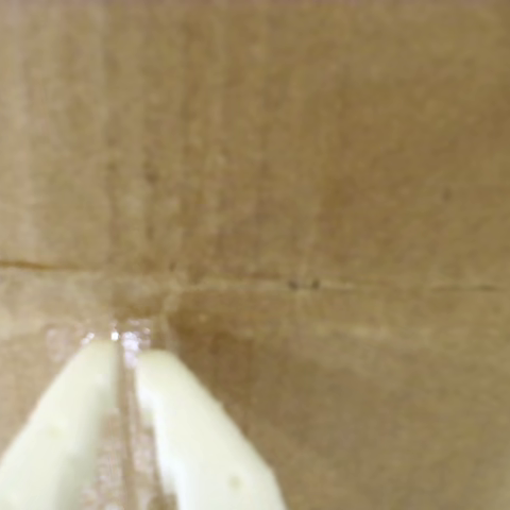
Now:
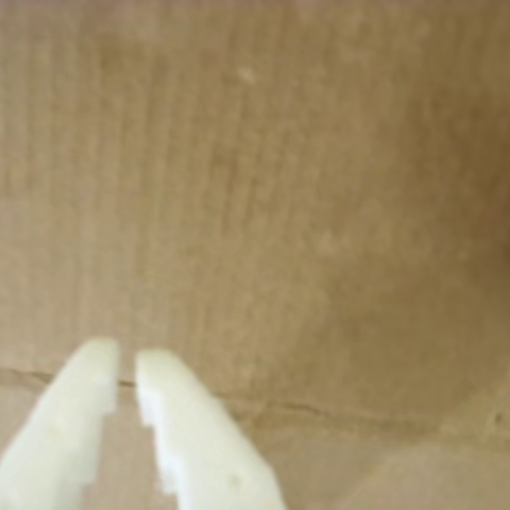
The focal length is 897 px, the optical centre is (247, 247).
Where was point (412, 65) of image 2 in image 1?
out of view
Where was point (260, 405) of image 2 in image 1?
[180, 282]
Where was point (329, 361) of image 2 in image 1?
[301, 164]
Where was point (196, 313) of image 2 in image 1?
[0, 77]
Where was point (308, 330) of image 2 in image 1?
[241, 91]
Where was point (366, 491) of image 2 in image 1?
[432, 461]
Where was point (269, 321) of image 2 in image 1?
[154, 77]
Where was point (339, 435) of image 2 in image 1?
[354, 337]
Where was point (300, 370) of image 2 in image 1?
[243, 191]
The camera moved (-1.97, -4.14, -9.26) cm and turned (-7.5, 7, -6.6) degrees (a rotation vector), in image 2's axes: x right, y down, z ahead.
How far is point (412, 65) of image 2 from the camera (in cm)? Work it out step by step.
Match in image 1: out of view, so can't triangulate
Depth by eye ≈ 14.7 cm
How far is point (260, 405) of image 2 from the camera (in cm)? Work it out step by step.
Match in image 1: (180, 282)
Lens distortion: small
With the camera's turn undone = (180, 282) rotated by (7.5, -7, 6.6) degrees = (71, 149)
Disparity in y = 149 − 405 = -256 px
Pixels from centre = 149 − 247 = -98 px
Depth = (focal length × move down − pixels from centre × move ahead) ÷ disparity = (897 × (-4.14) − (-98) × (-9.26)) ÷ (-256) = (-3713.58 − 907.48) ÷ (-256) = -4621.06 ÷ (-256) = 18.1 cm
